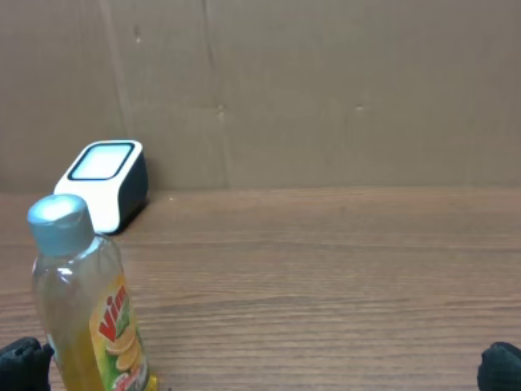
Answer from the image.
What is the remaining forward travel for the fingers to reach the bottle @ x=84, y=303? 0.129 m
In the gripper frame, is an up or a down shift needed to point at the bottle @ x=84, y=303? down
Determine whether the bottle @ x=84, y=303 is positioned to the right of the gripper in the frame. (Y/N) N
